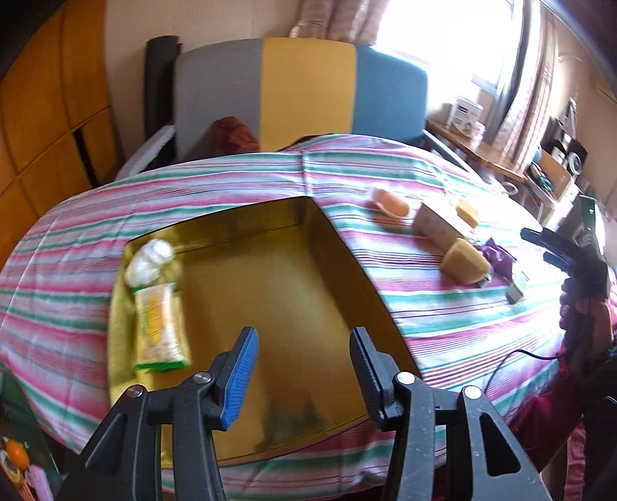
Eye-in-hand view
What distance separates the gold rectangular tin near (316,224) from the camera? 32.0 centimetres
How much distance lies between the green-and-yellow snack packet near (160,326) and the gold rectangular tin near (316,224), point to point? 23.4 centimetres
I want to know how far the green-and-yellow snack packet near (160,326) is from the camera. 21.4 centimetres
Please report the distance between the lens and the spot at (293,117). 82.4 centimetres
